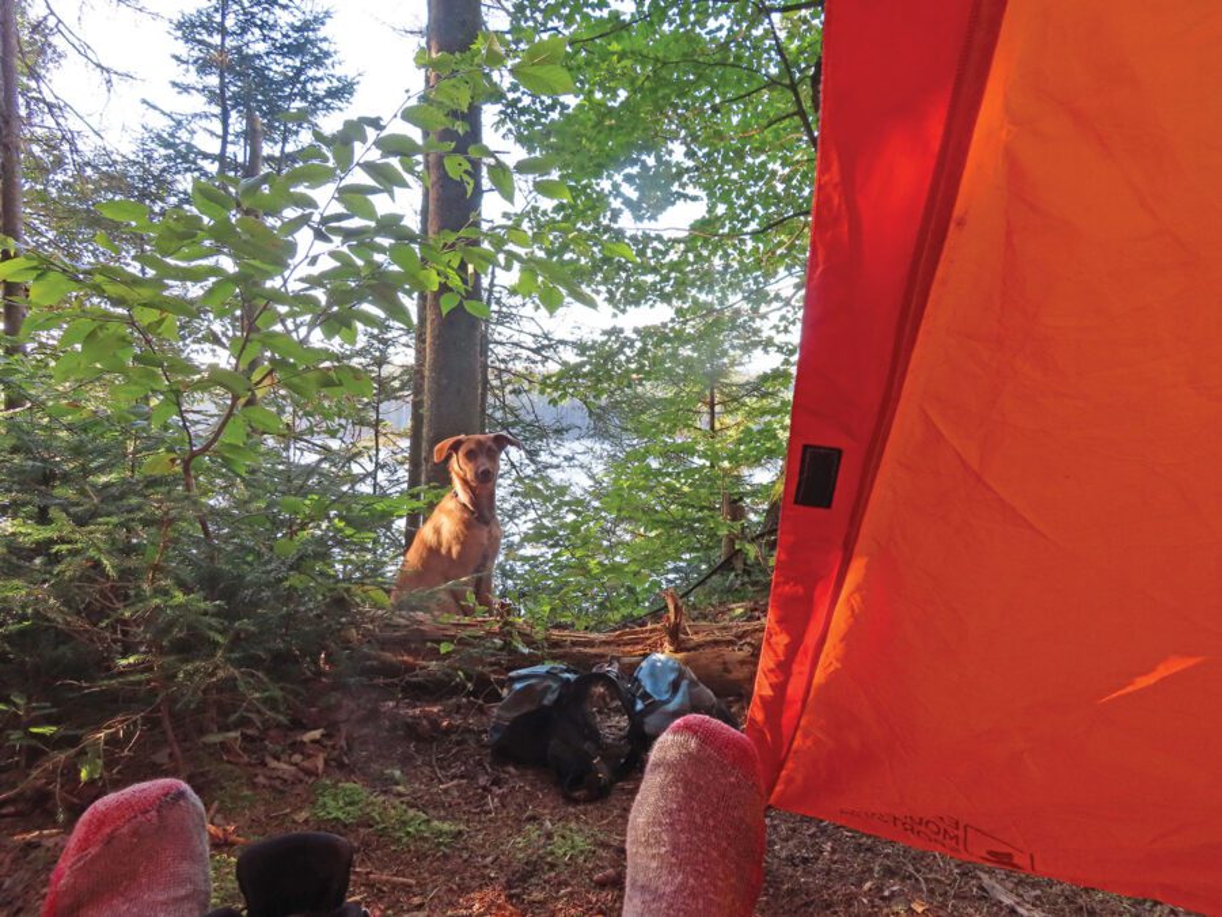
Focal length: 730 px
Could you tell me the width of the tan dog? 0.24 m.
